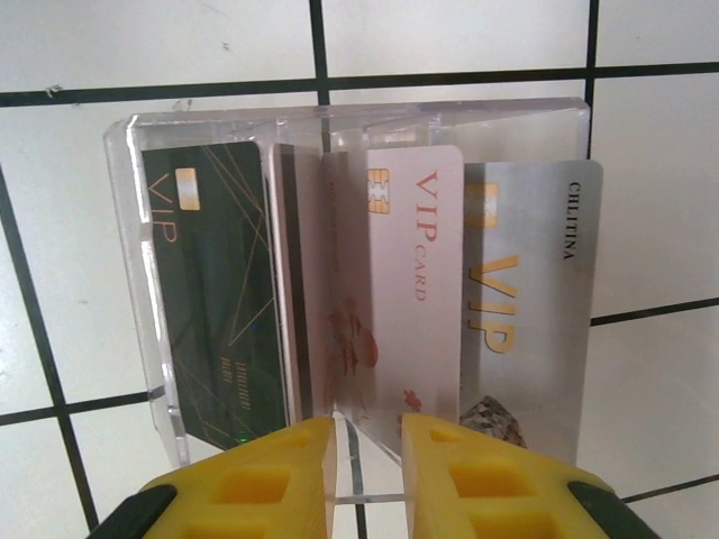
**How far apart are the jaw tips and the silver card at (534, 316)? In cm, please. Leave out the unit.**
5.2

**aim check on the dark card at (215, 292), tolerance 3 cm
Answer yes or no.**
No.

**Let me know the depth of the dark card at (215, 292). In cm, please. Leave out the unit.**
11.6

